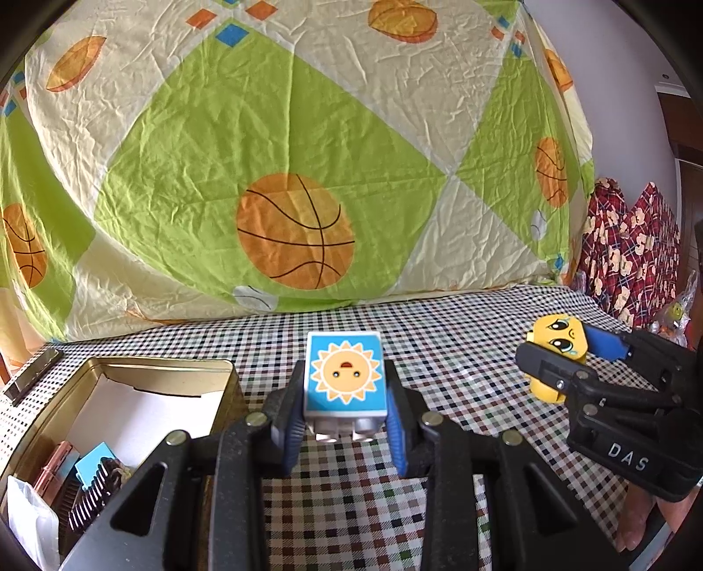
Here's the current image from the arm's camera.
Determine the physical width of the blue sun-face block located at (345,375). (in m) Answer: About 0.031 meters
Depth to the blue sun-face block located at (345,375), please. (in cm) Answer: About 10.0 centimeters
